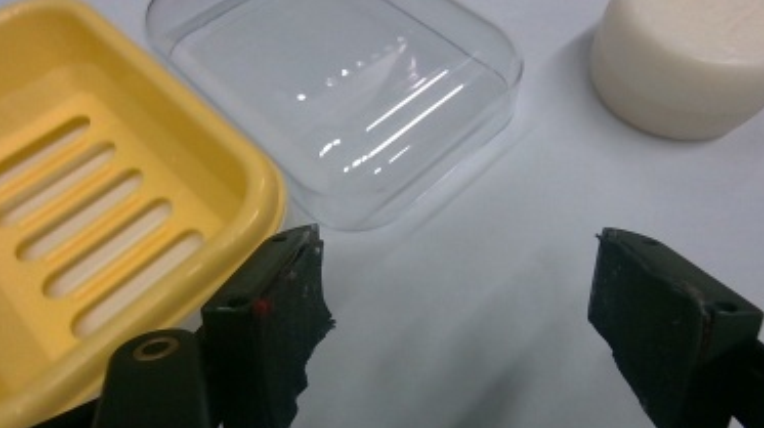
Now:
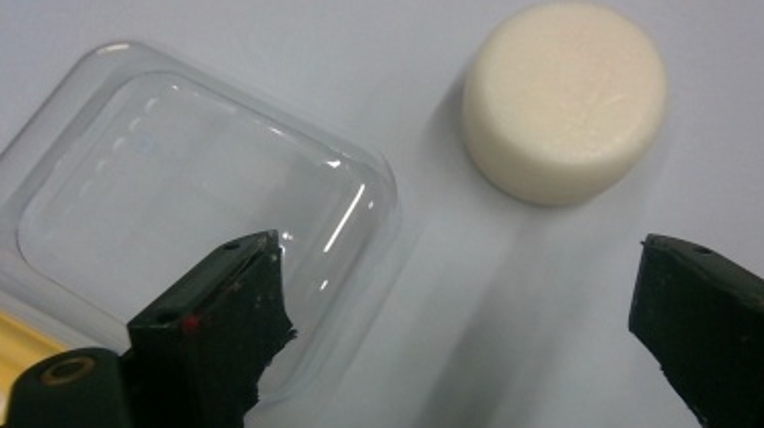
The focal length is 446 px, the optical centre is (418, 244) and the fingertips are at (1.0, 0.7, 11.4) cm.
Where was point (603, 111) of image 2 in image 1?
[747, 28]
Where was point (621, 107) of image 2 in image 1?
out of view
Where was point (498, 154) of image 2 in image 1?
[634, 48]
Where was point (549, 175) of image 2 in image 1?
[683, 72]
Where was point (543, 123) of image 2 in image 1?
[686, 25]
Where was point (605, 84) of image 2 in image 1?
[753, 11]
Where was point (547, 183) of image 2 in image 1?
[679, 82]
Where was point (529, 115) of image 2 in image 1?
[673, 17]
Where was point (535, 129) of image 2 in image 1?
[678, 27]
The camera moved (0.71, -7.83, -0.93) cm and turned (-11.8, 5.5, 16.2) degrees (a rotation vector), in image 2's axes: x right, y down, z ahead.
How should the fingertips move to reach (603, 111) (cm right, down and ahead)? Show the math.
In image 1: (747, 28)
Lens distortion: small
Corrected for the turn = (747, 28) rotated by (11.8, -5.5, -16.2) degrees = (638, -171)
Shift in y = -171 - 111 = -282 px
Pixels from centre = -171 - 244 = -415 px
Depth = (focal length * move down - pixels from centre * move ahead) / shift = (446 * (-7.83) - (-415) * (-0.93)) / (-282) = (-3492.18 - 385.95) / (-282) = -3878.13 / (-282) = 13.8 cm
Right of the camera = (x - centre x) * depth / focal length = (603 - 418) * 13.8 / 446 = 5.7 cm
Down from the camera = (y - centre y) * depth / focal length = (111 - 244) * 13.8 / 446 = -4.1 cm
Offset = (right, down, depth) - fingertips = (5.7, -4.1, 13.8) - (1.0, 0.7, 11.4) = (4.7, -4.8, 2.4) cm
Would the fingertips close on that exact spot? no
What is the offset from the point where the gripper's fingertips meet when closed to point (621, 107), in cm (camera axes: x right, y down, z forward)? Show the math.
In image 1: out of view, so can't triangulate
Estimated depth ~ 13.7 cm
Right of the camera = (x - centre x) * depth / focal length = (621 - 418) * 13.7 / 446 = 6.2 cm
Down from the camera = (y - centre y) * depth / focal length = (107 - 244) * 13.7 / 446 = -4.2 cm
Offset = (right, down, depth) - fingertips = (6.2, -4.2, 13.7) - (1.0, 0.7, 11.4) = (5.2, -4.9, 2.3) cm
Would the fingertips close on that exact spot? no
